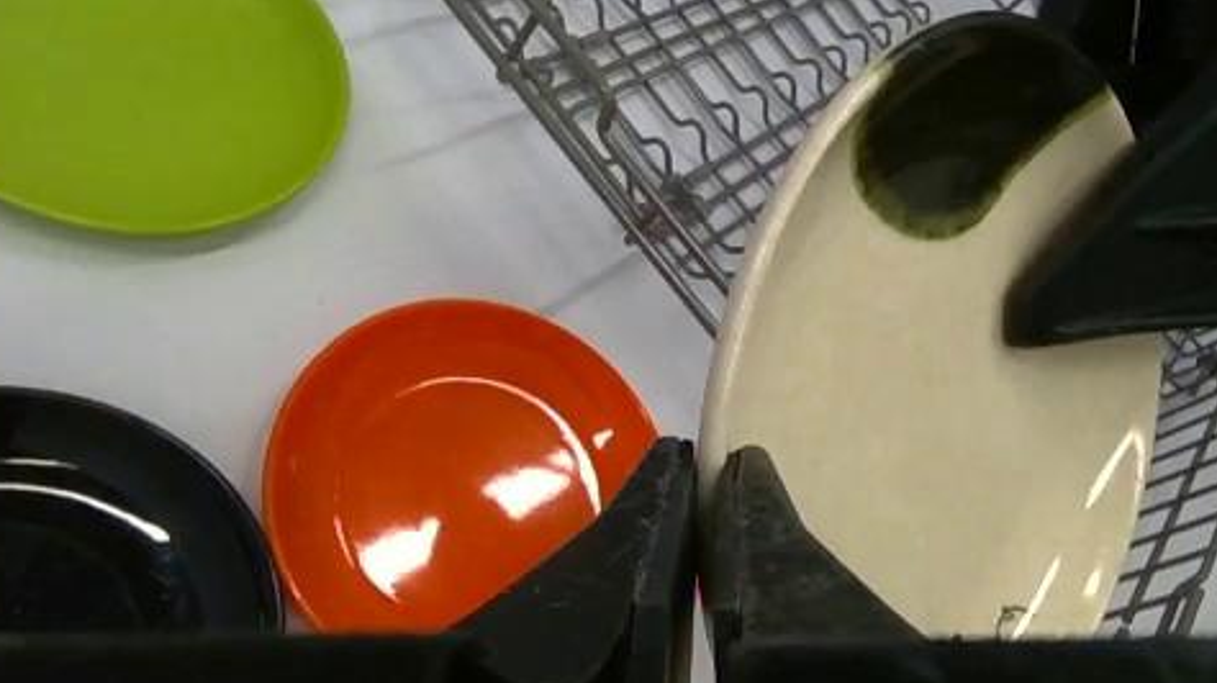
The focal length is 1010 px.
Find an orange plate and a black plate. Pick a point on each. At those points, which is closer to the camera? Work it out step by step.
Orange plate: at (455, 435), depth ≈ 37.1 cm
Black plate: at (73, 519), depth ≈ 29.1 cm
Comparison: 29.1 < 37.1
Closer to the camera: black plate
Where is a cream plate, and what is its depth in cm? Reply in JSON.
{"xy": [958, 466], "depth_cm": 19.0}
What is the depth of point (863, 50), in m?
0.63
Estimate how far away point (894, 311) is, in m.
0.17
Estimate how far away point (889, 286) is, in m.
0.17
